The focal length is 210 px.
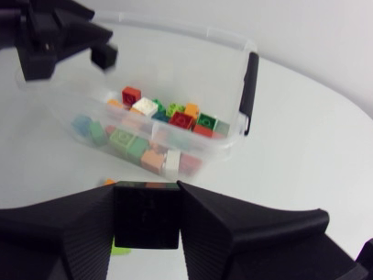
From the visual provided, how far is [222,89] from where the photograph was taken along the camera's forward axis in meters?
0.322

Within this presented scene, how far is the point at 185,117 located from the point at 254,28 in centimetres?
34.5

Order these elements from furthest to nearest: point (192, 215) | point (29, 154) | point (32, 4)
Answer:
point (29, 154) → point (32, 4) → point (192, 215)

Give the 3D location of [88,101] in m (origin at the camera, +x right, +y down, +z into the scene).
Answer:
(-0.088, -0.035, 0.172)

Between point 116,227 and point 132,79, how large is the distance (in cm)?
32.4

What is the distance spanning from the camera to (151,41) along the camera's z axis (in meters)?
0.295

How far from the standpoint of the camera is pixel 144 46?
0.307 m

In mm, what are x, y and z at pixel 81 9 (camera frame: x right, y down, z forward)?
(-115, -152, 183)

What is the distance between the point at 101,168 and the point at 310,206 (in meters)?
0.379

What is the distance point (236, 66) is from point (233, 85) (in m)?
0.033

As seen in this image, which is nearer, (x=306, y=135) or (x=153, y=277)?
(x=153, y=277)

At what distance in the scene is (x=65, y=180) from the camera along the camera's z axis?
30.4cm

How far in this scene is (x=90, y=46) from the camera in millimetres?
160

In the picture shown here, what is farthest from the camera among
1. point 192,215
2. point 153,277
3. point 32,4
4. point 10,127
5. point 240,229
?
point 10,127

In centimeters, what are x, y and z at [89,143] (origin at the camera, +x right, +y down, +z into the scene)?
(-16.4, 0.7, 32.7)

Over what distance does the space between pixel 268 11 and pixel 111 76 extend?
16.34 inches

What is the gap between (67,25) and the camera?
0.120 meters

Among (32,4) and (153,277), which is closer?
(32,4)

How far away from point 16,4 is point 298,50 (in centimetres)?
60.2

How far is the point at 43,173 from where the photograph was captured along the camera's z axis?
12.00 inches

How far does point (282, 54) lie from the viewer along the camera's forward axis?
51.1cm

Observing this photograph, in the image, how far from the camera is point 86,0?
53.2 cm

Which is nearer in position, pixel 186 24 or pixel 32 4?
pixel 32 4
